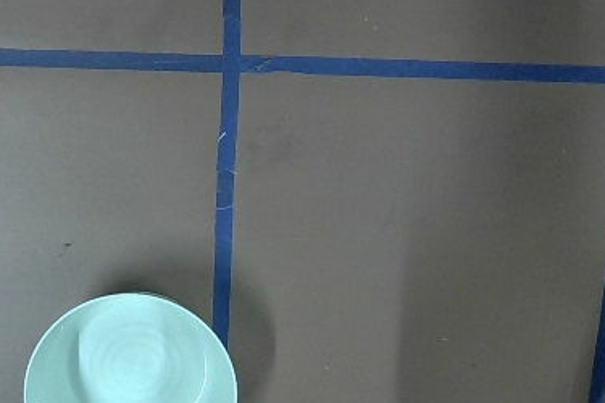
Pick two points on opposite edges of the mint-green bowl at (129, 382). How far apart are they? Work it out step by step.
Real size ≈ 11.9 cm
Opposite edges: (25, 394), (236, 394)
Size in the image = 236 - 25 = 211 px
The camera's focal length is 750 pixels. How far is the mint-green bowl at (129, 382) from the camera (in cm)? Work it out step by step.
Distance = focal length × real size / size in the image = 750 × 11.9 / 211 = 42.3 cm
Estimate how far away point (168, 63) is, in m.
0.424
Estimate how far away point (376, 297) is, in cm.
44.9
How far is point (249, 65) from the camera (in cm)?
42.5
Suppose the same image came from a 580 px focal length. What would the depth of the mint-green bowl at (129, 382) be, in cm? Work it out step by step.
Distance = focal length × real size / size in the image = 580 × 11.9 / 211 = 32.7 cm
